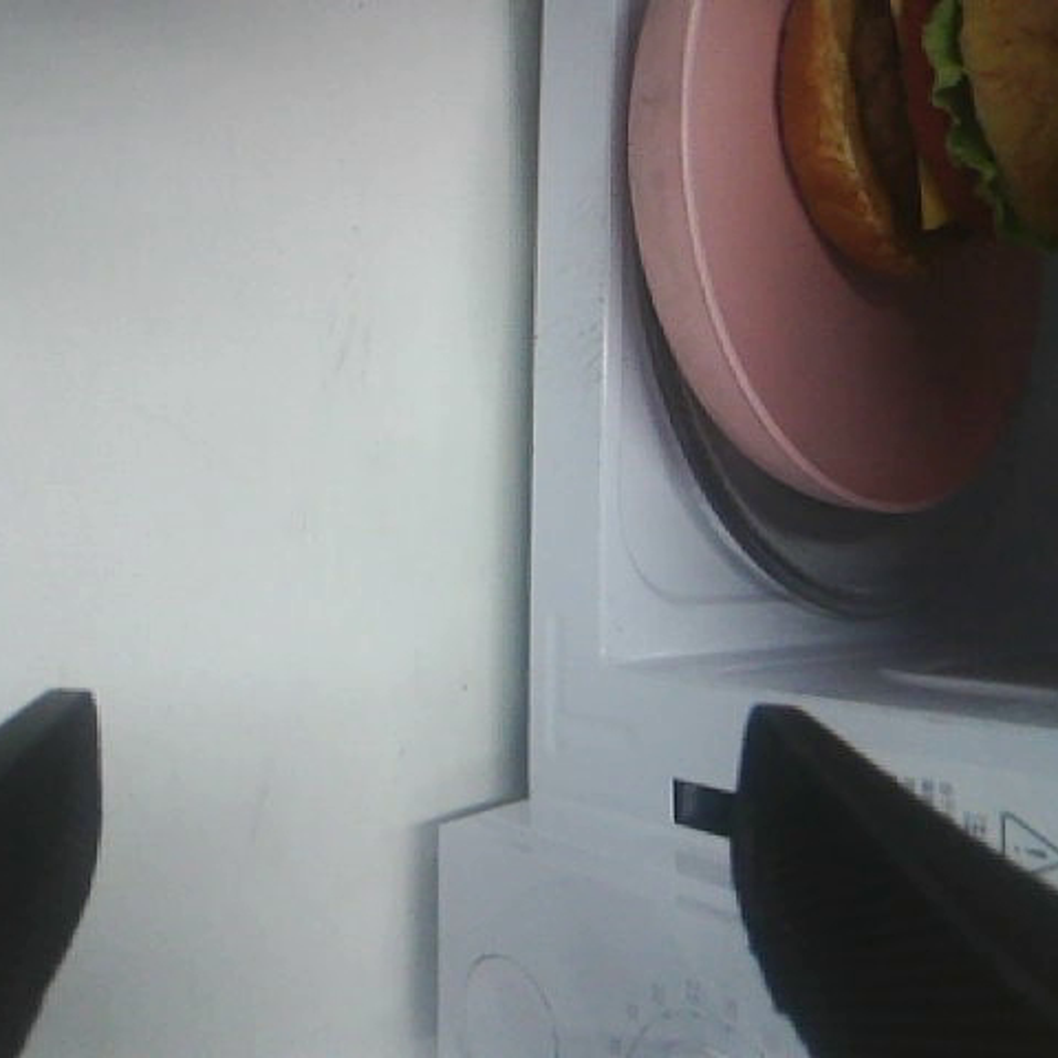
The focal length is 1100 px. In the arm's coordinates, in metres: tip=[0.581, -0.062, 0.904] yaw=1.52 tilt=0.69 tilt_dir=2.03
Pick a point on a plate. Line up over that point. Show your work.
Plate: pixel (807, 331)
Where the gripper would land: (1, 598)
Gap right in the image: about 0.226 m
Gap up in the image: about 0.070 m
Image right, in the arm's axes = (cos(yaw), sin(yaw)) = (cos(1.52), sin(1.52)) = (0.051, 0.999)
Image up, in the arm's axes = (-sin(yaw), cos(yaw)) = (-0.999, 0.051)
Move = gap right * image right + gap up * image up = 0.226 * (0.051, 0.999) + 0.070 * (-0.999, 0.051) = (-0.058, 0.229) m
Target = tip + move = (0.581, -0.062) + (-0.058, 0.229) = (0.523, 0.167) m
Distance to move = sqrt((-0.058)^2 + 0.229^2) = 0.236 m
Lined up already (within 0.02 m)? 0.236 >= 0.02, so no
